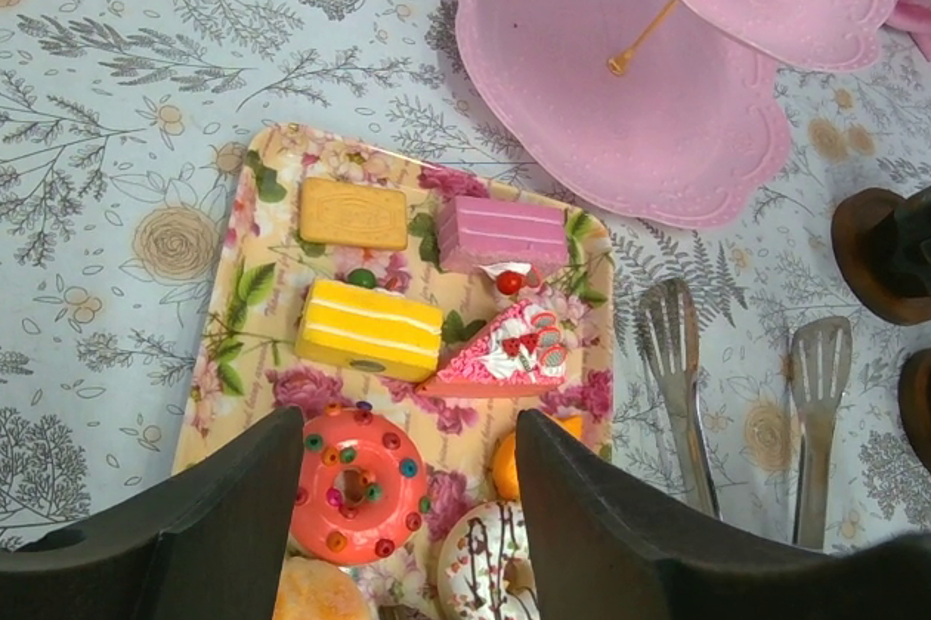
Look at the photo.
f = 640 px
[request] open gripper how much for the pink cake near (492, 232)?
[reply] 0.033m
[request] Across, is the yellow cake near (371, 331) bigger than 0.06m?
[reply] No
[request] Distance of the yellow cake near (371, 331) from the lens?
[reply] 0.291m
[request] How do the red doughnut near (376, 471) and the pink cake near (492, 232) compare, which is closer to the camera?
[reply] The red doughnut
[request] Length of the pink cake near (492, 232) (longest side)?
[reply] 0.069m
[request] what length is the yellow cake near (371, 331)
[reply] 0.064m
